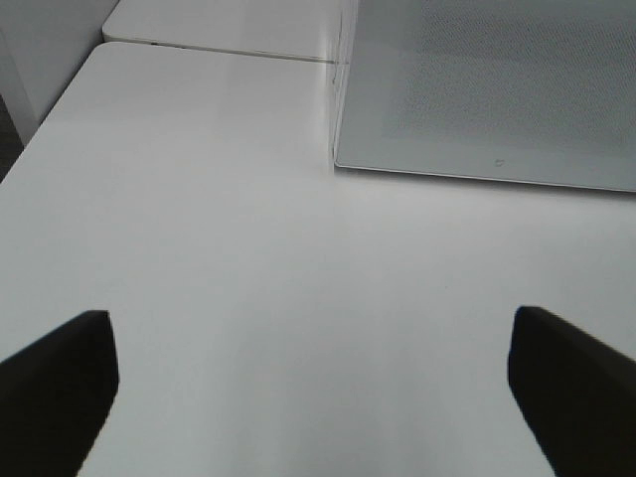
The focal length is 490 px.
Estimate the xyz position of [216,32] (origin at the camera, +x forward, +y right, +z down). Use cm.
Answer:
(71.8, -14.6, -26.9)

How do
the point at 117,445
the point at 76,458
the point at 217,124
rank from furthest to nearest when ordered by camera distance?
the point at 217,124, the point at 117,445, the point at 76,458

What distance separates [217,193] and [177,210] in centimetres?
4.4

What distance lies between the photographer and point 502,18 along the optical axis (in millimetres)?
394

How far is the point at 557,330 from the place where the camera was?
104mm

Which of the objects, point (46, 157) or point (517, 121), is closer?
point (517, 121)

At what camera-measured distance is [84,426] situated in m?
0.105

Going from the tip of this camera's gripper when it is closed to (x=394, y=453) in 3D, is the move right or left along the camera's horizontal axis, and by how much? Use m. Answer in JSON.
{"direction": "right", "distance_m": 0.054}

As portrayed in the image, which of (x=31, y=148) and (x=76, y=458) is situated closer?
(x=76, y=458)

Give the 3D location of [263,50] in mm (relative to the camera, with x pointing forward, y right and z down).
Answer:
(695, -74, -236)

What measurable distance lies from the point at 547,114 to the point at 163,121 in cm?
40.8

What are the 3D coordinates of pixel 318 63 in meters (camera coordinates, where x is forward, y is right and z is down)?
(0.684, 0.003, -0.214)

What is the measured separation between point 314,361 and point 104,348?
0.286m

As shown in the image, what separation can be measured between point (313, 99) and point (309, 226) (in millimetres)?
213

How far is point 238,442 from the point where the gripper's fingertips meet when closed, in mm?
256

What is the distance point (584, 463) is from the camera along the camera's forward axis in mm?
93

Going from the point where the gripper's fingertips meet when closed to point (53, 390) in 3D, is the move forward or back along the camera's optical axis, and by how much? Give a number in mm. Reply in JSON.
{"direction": "back", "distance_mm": 28}

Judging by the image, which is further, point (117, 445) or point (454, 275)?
point (454, 275)

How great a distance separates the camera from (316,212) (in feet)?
1.615

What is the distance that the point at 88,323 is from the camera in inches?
4.21

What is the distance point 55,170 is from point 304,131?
10.56 inches

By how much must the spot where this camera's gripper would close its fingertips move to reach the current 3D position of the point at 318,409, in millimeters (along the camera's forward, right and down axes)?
(238, 2, 109)

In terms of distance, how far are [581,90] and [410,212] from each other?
0.609ft

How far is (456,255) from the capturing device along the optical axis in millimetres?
466

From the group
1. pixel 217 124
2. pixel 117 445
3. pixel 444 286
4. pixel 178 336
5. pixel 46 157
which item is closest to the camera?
pixel 117 445

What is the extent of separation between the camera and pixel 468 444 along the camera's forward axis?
1.153 ft

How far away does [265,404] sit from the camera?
358mm
